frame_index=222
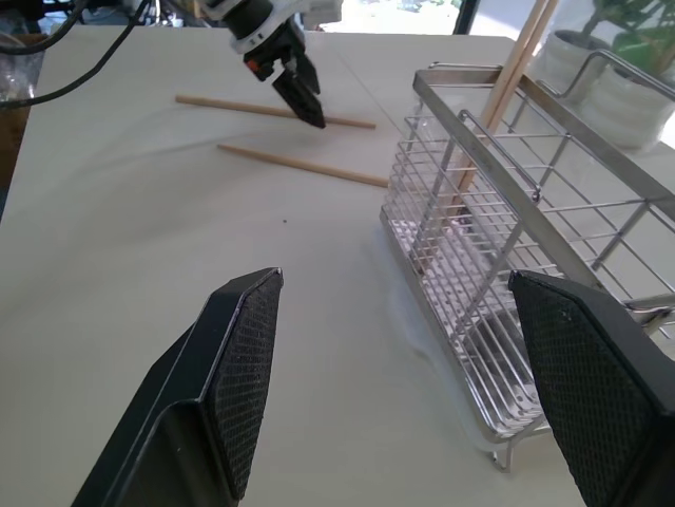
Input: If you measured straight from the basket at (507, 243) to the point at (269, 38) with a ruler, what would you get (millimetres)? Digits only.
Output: 283
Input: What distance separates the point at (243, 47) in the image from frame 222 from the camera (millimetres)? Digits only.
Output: 367
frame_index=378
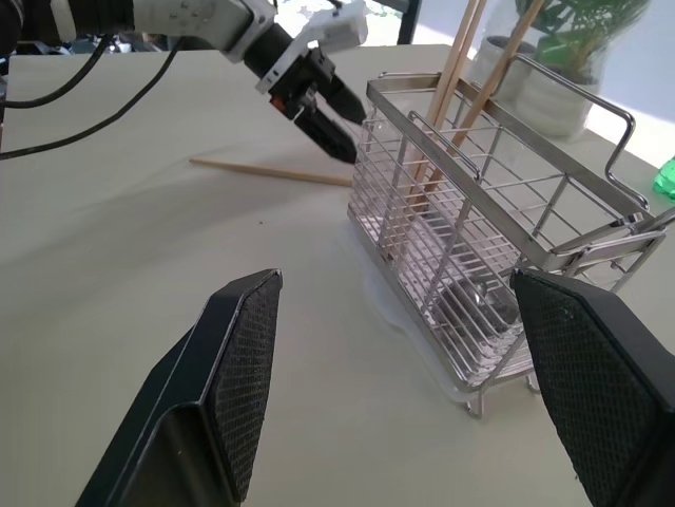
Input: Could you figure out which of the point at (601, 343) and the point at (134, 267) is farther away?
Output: point at (134, 267)
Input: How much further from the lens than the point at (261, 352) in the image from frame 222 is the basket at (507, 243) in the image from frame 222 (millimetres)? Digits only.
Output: 123
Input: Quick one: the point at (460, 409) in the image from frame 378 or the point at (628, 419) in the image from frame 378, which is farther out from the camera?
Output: point at (460, 409) in the image from frame 378
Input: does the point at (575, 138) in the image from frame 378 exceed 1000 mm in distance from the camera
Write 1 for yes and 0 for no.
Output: 0
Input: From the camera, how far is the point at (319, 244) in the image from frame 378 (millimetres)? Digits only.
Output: 383
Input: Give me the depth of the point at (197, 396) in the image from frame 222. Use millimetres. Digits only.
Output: 57
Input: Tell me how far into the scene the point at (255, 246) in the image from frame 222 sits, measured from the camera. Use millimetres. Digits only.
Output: 338
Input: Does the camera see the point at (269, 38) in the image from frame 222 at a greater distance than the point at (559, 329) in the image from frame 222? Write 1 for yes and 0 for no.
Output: 1
